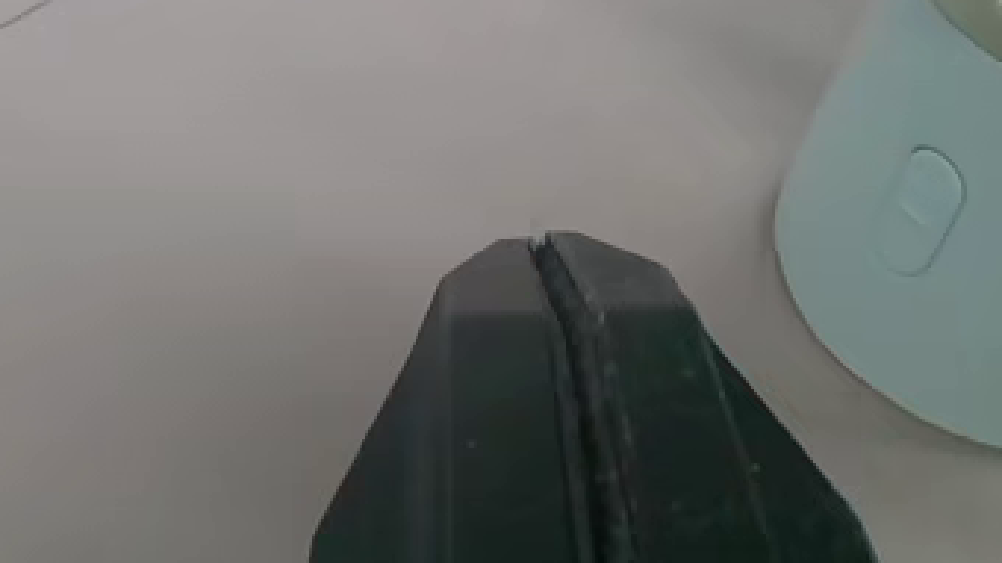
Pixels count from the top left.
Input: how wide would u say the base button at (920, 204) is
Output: The base button at (920, 204) has a width of 1.0 centimetres.
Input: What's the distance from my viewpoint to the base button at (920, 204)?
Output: The distance between the lens and the base button at (920, 204) is 17.2 centimetres.
